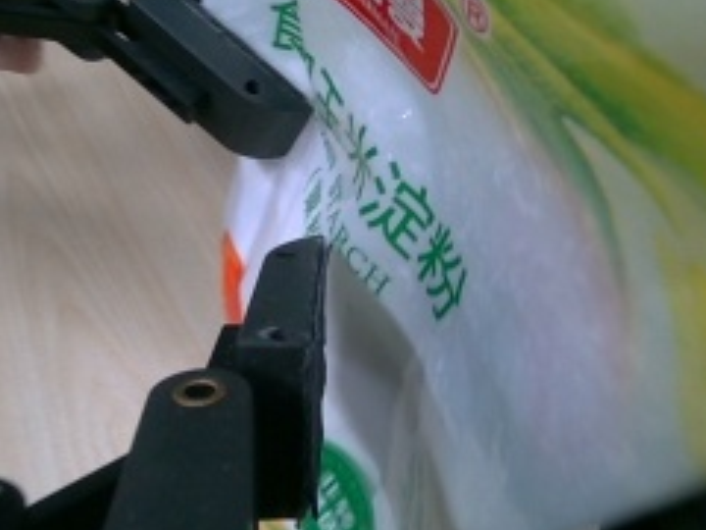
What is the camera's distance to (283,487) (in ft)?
0.23

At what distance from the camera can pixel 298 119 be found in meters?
0.11

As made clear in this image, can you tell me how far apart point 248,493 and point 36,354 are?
0.657ft

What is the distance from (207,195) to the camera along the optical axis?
0.25 meters

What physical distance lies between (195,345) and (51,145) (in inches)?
5.29

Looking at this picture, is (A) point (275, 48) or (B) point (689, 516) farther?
(A) point (275, 48)

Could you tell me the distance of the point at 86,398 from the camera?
21.3 cm

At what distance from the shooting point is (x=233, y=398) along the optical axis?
0.07 metres

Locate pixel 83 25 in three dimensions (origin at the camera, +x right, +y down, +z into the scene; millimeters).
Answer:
(-54, -48, 124)

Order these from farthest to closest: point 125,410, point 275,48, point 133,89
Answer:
point 133,89
point 125,410
point 275,48

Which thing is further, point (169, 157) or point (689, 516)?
point (169, 157)

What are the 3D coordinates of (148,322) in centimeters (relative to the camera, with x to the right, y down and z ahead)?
(-7.2, 2.0, 22.3)

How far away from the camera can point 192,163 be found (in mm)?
258

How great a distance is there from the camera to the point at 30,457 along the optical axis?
0.676 feet

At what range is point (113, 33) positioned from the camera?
0.414ft

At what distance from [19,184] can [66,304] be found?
2.95 inches

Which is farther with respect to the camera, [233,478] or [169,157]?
[169,157]

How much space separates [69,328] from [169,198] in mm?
61

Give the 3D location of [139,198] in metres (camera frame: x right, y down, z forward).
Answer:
(-0.086, -0.027, 0.254)

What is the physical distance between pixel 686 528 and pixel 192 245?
204mm

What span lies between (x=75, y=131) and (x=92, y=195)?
1.72 inches

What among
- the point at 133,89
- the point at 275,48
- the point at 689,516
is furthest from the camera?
the point at 133,89

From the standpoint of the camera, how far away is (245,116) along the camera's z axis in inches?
4.70
